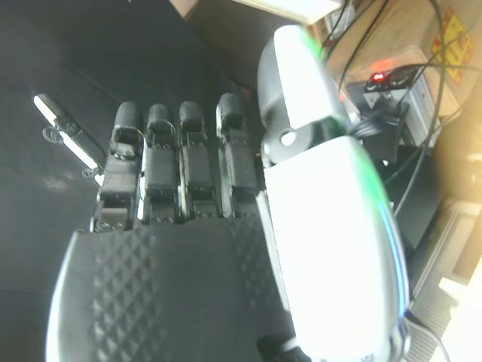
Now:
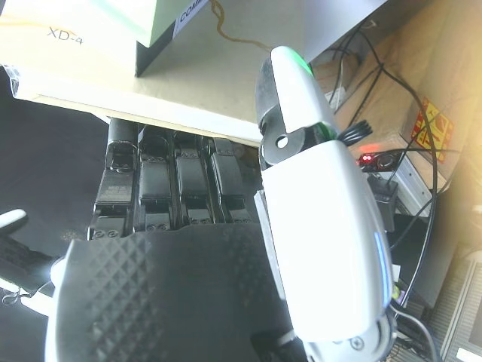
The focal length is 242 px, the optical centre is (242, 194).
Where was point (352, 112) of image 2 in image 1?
[365, 28]
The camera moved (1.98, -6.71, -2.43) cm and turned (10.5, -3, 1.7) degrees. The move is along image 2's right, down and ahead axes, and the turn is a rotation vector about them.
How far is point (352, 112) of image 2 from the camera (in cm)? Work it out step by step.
Same point in image 1: (365, 28)
Lens distortion: too large to triangulate
Depth ≈ 50.8 cm
